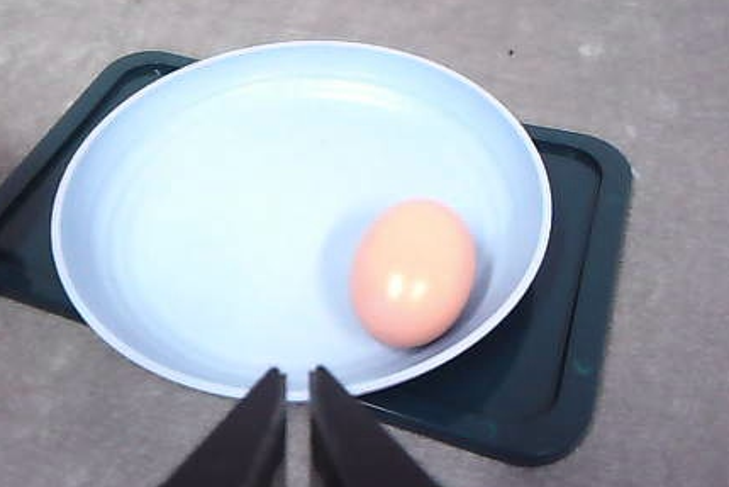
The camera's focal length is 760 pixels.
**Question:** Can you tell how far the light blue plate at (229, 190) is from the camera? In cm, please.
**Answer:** 34.4 cm

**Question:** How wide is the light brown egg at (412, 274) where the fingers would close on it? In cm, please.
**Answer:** 4.3 cm

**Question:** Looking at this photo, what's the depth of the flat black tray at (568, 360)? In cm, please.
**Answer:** 27.5 cm

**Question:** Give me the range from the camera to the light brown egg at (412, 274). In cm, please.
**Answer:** 26.4 cm

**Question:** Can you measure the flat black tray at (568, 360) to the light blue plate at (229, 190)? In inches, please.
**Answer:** 6.2 in

